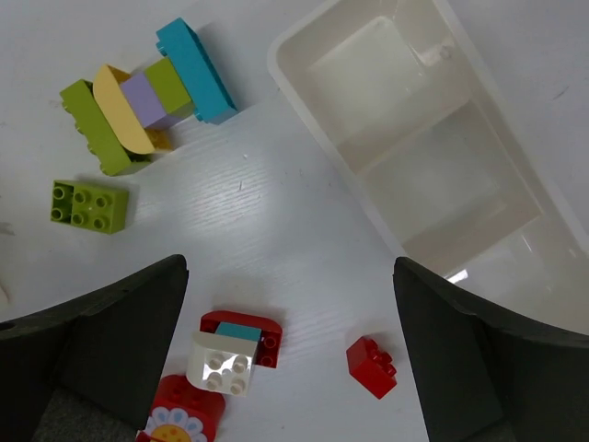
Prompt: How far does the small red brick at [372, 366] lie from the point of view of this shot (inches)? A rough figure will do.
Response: around 10 inches

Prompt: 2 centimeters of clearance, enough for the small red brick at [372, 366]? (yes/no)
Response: no

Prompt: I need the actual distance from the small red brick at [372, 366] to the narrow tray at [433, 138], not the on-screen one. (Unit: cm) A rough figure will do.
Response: around 17 centimeters

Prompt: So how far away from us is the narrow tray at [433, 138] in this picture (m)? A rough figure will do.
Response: around 0.26 meters

